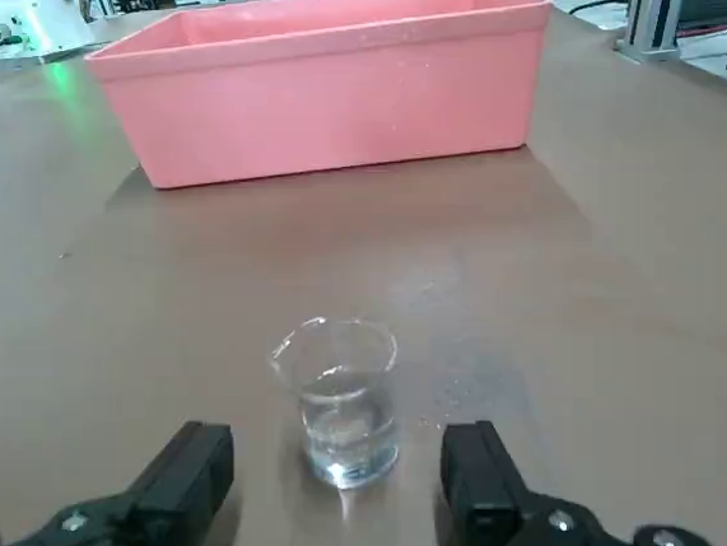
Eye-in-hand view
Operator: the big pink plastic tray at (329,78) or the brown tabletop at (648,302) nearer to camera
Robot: the brown tabletop
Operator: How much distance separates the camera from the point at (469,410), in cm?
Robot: approximately 18.8 centimetres
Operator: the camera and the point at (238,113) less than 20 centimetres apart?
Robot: no
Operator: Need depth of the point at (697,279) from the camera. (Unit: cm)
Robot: approximately 23.6 centimetres
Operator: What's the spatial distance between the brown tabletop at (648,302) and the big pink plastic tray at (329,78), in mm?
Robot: approximately 246 millimetres
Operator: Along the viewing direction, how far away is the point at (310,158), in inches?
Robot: approximately 15.0 inches
